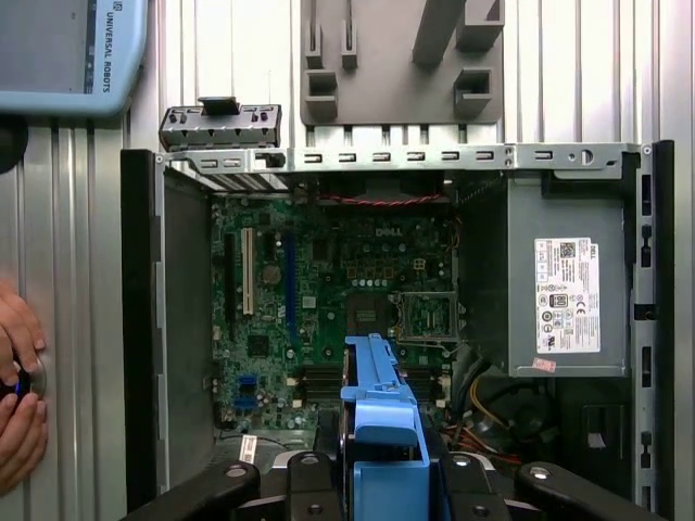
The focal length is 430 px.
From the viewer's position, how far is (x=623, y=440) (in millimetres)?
286

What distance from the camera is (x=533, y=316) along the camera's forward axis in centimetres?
28.8

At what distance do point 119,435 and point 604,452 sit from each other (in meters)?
0.46

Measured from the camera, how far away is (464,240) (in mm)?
411

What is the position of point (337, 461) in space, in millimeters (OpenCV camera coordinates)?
(-3, 52, 113)

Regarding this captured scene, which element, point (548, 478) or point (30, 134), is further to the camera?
point (30, 134)

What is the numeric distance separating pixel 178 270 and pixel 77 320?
21.0 centimetres

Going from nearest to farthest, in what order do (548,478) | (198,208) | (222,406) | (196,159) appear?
(548,478) → (196,159) → (198,208) → (222,406)

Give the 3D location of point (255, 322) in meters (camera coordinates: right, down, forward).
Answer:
(-0.093, 0.057, 0.435)

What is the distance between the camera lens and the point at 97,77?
16.57 inches

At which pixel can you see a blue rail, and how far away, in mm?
[375, 417], 122 mm

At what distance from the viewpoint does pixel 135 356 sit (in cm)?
28.0

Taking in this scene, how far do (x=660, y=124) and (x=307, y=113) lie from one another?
0.36 m

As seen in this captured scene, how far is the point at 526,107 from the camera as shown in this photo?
44.0 centimetres

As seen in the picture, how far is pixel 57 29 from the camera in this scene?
1.397 feet

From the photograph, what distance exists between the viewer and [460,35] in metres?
0.41

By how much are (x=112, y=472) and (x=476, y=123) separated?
0.54 m

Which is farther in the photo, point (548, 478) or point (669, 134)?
point (669, 134)
